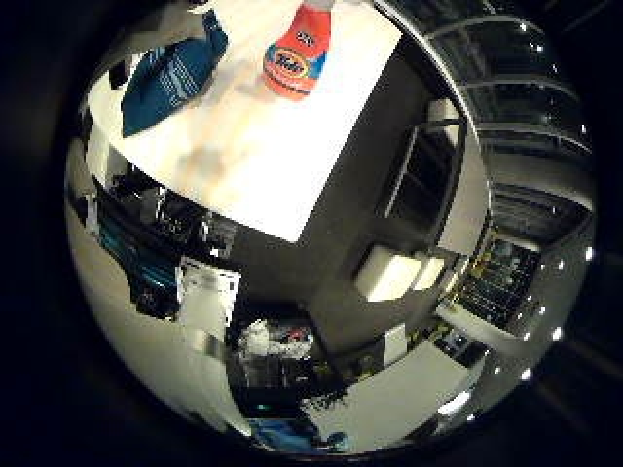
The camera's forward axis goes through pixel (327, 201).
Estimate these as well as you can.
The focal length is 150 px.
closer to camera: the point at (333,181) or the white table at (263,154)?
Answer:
The white table at (263,154), by the look of it.
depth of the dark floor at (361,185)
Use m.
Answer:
Roughly 1.238 metres from the viewpoint.
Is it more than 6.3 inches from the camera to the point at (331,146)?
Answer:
yep
